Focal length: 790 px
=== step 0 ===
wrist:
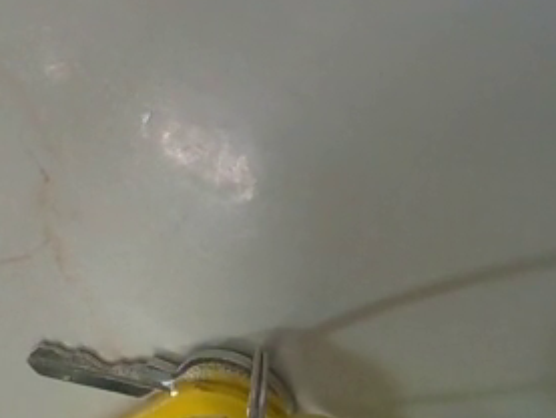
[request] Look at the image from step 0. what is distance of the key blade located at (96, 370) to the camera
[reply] Close to 11.3 cm.
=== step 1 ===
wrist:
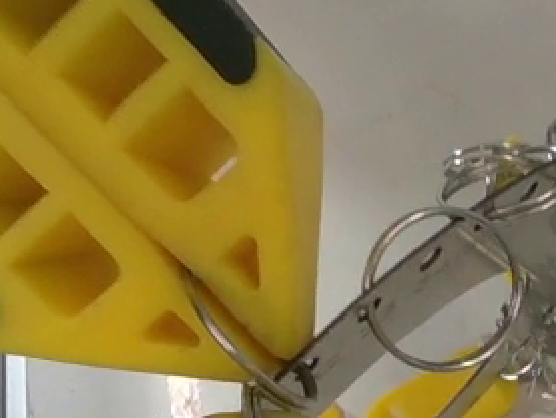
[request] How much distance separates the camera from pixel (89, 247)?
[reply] Pixel (89, 247) sits about 9.9 cm away.
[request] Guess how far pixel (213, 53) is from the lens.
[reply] Close to 8.7 cm.
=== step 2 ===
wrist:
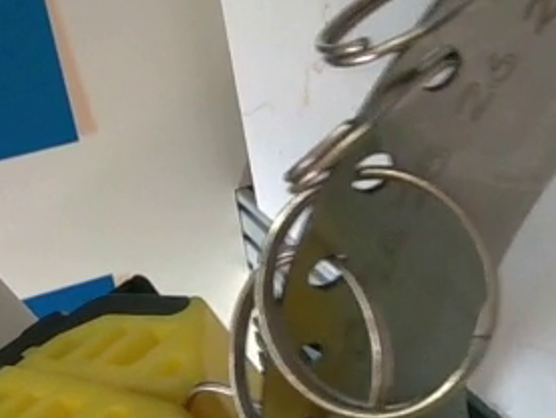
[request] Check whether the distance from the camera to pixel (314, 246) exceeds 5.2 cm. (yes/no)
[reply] yes
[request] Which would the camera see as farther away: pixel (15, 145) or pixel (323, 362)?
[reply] Pixel (15, 145) is further away.
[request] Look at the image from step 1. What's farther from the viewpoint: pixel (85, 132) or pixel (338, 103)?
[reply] I think pixel (338, 103).
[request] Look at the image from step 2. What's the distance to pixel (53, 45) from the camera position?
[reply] 60.9 cm.
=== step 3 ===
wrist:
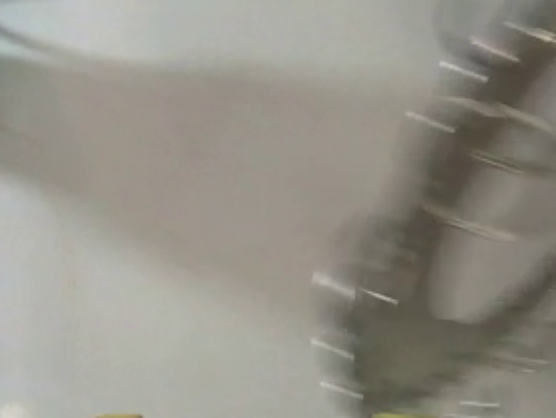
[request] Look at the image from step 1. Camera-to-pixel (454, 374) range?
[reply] It's 23.7 cm away.
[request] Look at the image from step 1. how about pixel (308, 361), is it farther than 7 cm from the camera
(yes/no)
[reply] yes
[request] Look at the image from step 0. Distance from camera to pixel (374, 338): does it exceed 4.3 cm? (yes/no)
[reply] yes
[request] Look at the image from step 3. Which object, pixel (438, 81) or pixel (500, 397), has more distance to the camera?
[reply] Pixel (438, 81) is further.
